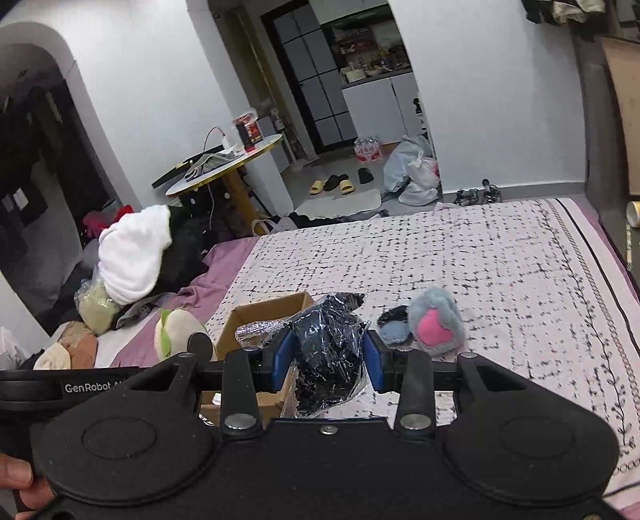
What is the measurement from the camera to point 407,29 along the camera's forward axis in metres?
1.083

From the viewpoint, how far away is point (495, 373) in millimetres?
75

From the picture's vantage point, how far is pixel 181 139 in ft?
5.517

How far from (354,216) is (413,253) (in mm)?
1244

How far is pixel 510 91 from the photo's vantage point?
1.101 meters

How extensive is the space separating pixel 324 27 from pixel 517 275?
3.230 metres

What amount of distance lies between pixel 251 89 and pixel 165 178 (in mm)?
1948

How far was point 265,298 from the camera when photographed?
673 mm

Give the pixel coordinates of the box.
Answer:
[264,314]

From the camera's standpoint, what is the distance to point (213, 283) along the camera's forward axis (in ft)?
2.714

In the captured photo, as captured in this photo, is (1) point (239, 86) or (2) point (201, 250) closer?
(2) point (201, 250)

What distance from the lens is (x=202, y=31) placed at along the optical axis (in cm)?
135.4

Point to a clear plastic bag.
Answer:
[328, 356]

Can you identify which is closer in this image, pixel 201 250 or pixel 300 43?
pixel 201 250

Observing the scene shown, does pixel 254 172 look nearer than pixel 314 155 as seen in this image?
Yes

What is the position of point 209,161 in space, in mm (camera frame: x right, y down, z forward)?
(-462, -397, 1040)

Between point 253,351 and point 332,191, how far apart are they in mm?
2293

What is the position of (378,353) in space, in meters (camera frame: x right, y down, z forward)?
(0.018, 0.032, 0.103)

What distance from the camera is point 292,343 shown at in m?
0.127
